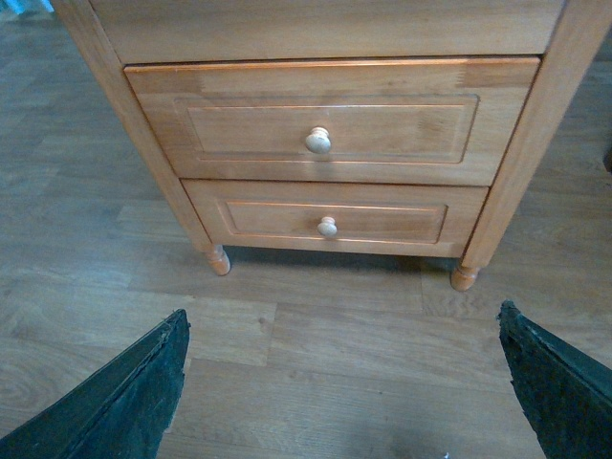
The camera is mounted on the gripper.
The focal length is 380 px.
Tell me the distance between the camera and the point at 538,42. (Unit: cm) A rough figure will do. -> 29
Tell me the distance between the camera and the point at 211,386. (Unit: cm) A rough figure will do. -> 58
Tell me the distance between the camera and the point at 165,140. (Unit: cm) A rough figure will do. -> 43
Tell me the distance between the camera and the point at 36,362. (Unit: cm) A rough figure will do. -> 63
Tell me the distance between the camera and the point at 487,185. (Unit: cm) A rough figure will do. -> 42
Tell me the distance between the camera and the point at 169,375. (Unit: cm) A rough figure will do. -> 9
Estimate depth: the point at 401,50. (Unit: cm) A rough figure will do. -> 31
